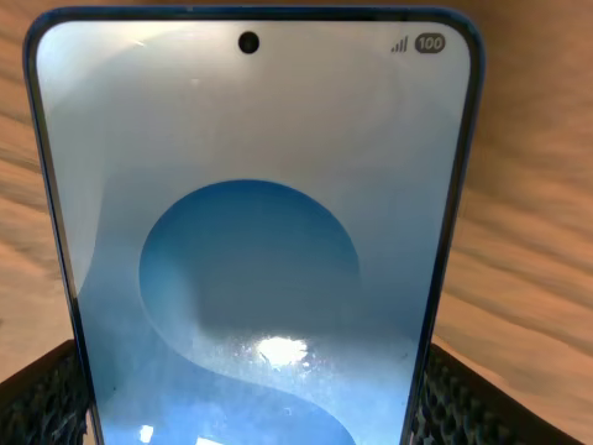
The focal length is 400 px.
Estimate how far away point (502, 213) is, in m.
0.122
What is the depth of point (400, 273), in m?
0.077
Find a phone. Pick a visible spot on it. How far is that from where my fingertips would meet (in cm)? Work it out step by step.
Where the fingertips would meet: pixel (250, 365), depth ≈ 9.5 cm
Phone: pixel (253, 130), depth ≈ 6.9 cm
Forward = object depth − fingertip depth = 6.9 − 9.5 = -2.6 cm
Right of the fingertips ≈ 0.1 cm
Down from the fingertips ≈ -5.0 cm
Straight-line distance = √(forward² + right² + down²) = √((-2.6)² + 0.1² + (-5.0)²) = 5.6 cm
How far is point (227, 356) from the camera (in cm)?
8.6
